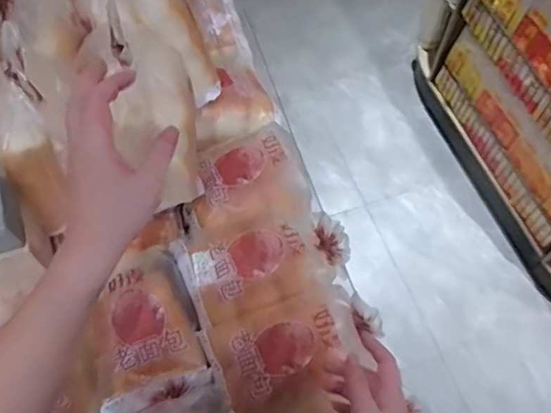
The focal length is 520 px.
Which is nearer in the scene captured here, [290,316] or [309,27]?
[290,316]

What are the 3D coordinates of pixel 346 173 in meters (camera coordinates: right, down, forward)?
(0.246, -0.106, 1.814)

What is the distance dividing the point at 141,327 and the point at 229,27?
55.9 cm

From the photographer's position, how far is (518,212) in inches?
65.14

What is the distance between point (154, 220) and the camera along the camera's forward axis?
2.383 feet

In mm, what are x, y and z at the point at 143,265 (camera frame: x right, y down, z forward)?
(-177, 82, 688)

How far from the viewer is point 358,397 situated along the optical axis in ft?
1.49

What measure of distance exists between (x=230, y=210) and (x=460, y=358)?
1139mm

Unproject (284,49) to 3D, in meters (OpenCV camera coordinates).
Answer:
(0.036, -0.613, 2.164)

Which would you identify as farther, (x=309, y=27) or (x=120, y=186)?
(x=309, y=27)

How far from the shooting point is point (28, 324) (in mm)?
406

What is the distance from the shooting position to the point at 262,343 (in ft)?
2.03

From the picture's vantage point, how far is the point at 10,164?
23.48 inches

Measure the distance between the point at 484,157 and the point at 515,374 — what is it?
0.72 m

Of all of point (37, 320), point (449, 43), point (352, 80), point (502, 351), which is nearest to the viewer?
point (37, 320)

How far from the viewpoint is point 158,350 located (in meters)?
0.62

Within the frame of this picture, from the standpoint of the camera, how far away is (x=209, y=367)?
2.072 ft

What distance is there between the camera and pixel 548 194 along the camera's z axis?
5.044ft

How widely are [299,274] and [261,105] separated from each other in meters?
0.31

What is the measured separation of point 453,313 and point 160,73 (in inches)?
49.42

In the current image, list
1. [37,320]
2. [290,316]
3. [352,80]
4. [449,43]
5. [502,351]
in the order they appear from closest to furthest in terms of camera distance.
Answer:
[37,320] → [290,316] → [502,351] → [449,43] → [352,80]

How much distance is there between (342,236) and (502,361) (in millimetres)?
1135
